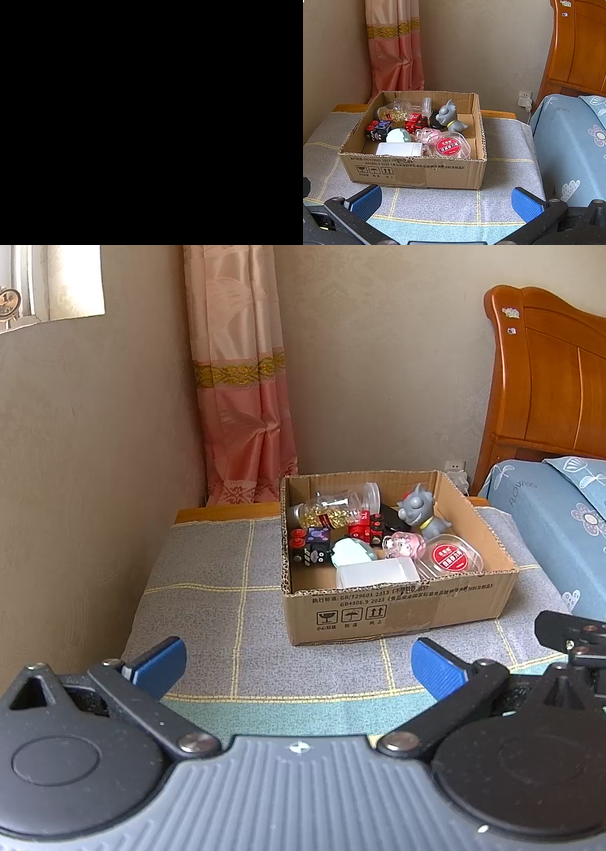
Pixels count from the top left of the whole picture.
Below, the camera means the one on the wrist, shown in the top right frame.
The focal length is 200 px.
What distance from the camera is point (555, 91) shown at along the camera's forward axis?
99.6cm

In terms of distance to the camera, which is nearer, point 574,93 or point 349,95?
point 349,95

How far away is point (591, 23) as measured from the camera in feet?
2.67

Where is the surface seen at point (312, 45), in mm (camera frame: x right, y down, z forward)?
(-428, -249, 474)

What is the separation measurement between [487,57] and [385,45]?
591mm

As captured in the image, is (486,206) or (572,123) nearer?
(486,206)

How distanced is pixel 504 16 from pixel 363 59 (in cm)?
76.0

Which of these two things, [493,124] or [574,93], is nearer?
[493,124]

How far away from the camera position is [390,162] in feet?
1.02

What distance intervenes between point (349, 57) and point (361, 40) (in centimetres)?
11.8

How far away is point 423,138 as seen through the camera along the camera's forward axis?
38.9cm

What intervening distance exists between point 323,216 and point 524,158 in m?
0.43

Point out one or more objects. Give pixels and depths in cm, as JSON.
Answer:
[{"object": "grey checked tablecloth", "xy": [508, 172], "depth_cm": 39.9}, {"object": "round red-labelled case", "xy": [451, 146], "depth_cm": 36.7}, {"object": "white box", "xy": [398, 148], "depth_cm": 35.3}, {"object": "open cardboard box", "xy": [416, 172], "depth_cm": 32.1}, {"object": "blue-sheeted bed", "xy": [603, 150], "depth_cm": 64.1}]

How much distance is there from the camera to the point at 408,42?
832 mm

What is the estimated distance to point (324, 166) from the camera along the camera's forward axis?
369mm

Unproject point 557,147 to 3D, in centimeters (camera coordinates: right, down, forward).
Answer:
(44.8, 10.1, 78.7)

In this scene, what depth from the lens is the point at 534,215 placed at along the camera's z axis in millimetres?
96

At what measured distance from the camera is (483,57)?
1.13m
